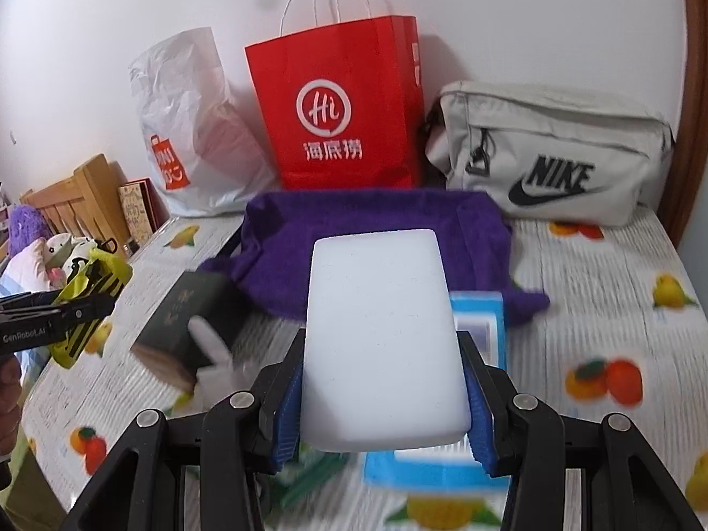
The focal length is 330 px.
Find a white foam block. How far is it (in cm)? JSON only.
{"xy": [384, 383], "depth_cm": 9.4}
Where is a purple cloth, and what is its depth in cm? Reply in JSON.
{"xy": [284, 224], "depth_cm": 48.3}
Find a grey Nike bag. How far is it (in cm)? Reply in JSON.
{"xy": [557, 154], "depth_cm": 36.4}
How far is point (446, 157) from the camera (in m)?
0.450
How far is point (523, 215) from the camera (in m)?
0.425
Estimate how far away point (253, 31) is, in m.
0.470
